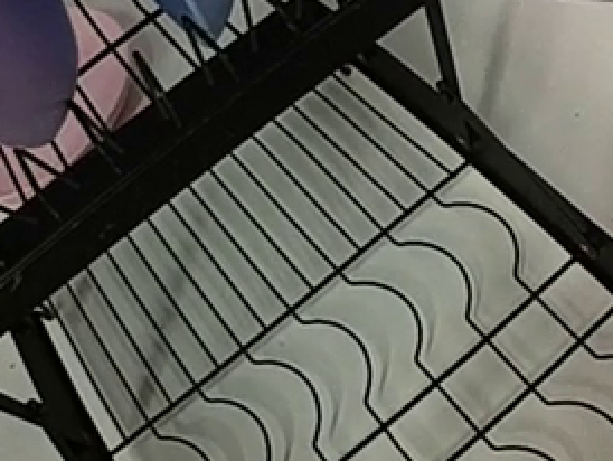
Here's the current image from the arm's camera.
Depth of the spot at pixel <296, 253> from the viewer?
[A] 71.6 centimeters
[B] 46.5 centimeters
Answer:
[B]
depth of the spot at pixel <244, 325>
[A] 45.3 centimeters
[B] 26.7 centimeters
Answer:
[A]
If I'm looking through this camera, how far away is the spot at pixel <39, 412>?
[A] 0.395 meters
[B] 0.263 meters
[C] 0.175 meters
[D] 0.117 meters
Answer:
[A]
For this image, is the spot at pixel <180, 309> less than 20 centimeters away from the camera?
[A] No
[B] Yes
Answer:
[A]
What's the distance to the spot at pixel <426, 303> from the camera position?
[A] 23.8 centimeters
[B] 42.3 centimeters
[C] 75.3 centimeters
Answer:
[B]
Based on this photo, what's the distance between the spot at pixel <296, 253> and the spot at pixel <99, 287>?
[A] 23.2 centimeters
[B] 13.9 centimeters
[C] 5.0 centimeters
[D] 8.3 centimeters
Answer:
[B]
